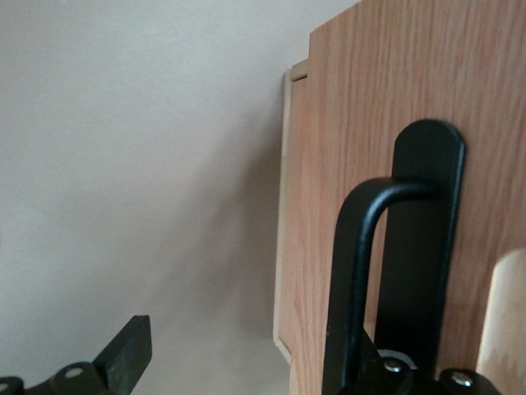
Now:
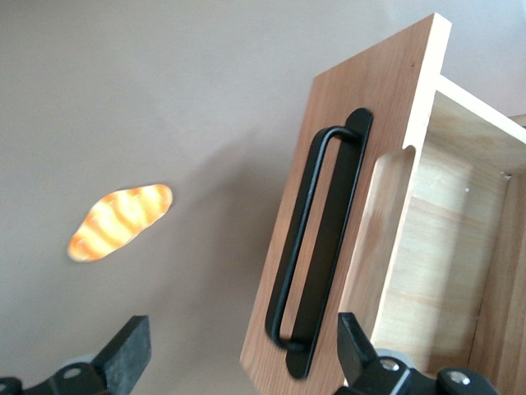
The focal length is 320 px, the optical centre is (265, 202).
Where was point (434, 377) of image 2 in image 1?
on the gripper
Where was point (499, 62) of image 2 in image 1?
out of view
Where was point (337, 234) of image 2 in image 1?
moved
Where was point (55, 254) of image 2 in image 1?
out of view
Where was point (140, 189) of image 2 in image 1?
out of view
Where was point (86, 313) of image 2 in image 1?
out of view
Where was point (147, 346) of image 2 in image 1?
on the gripper
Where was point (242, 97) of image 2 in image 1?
[55, 50]
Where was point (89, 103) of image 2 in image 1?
out of view
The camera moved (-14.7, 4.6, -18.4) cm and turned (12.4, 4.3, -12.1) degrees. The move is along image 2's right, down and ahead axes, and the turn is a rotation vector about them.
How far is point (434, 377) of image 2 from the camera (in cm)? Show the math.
Match in image 1: it moves with the camera, so can't triangulate
Depth by eye ~ 36.0 cm
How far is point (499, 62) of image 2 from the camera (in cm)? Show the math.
Match in image 1: out of view, so can't triangulate
Depth by eye ~ 70.4 cm
